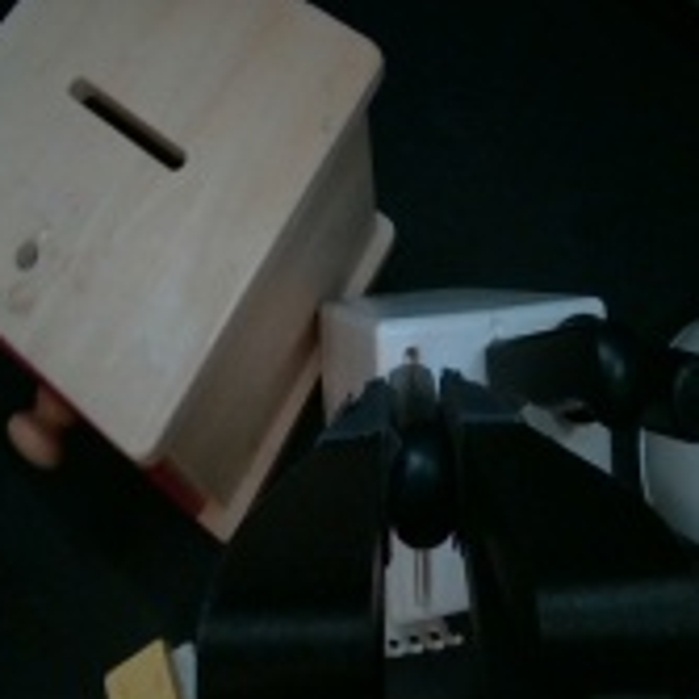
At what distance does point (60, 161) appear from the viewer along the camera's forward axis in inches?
10.92

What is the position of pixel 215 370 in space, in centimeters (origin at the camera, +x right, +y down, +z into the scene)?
(-5.2, 0.6, 26.1)

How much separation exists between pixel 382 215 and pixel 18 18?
0.191 metres

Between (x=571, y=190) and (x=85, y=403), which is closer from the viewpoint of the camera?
(x=85, y=403)

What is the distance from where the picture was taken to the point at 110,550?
34.4 cm

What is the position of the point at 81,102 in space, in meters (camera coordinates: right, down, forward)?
(-0.119, -0.083, 0.295)

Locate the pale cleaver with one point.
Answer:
[479,336]

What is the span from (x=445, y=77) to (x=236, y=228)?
0.205m

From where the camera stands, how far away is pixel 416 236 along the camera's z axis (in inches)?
14.63

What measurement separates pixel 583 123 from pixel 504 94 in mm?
49

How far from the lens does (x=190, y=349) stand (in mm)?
242

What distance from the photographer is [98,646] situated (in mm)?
329

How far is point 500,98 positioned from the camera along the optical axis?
395 mm

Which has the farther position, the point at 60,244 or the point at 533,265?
the point at 533,265

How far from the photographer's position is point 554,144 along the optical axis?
0.379 meters

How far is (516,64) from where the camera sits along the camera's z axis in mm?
401

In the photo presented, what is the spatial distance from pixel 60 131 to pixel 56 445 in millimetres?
106
